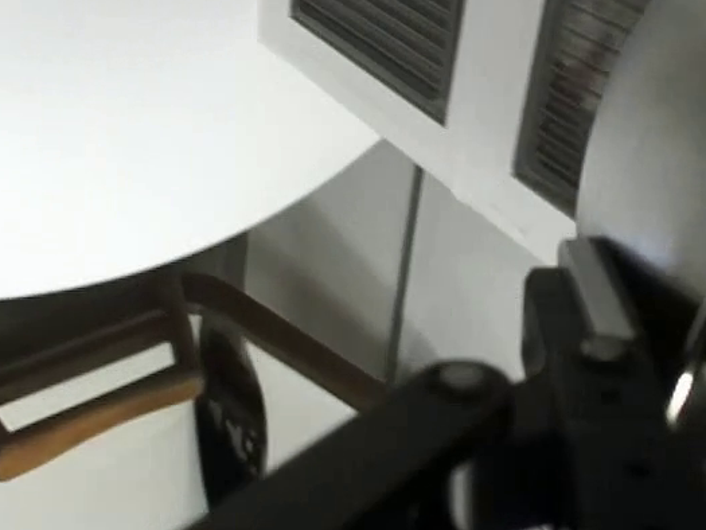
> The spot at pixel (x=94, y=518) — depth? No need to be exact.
141 cm
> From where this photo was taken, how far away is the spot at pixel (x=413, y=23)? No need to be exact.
58 cm
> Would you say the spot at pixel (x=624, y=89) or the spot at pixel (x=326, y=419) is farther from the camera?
the spot at pixel (x=326, y=419)
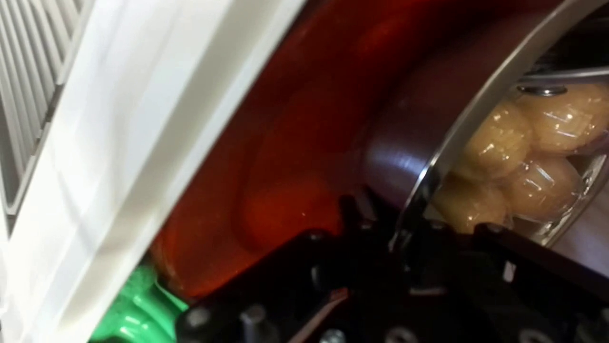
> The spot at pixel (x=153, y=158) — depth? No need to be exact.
9 cm
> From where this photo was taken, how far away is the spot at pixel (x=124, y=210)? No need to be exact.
10 cm
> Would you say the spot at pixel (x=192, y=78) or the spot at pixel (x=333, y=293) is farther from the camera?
the spot at pixel (x=333, y=293)
